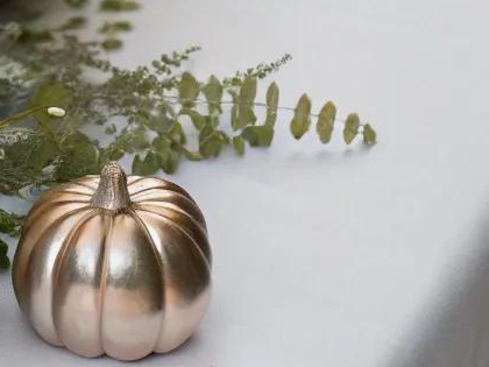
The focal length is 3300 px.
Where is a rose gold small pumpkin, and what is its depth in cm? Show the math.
Location: (114, 266)
Edges: (14, 276), (211, 255)
Size in pixels = √((211 - 14)² + (276 - 255)²) = 198 px
True size ≈ 8.1 cm
Depth = focal length × true size / size in pixels = 3300 × 8.1 / 198 = 135.0 cm
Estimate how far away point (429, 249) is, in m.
1.45
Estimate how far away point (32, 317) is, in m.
1.38
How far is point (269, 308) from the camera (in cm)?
140.7
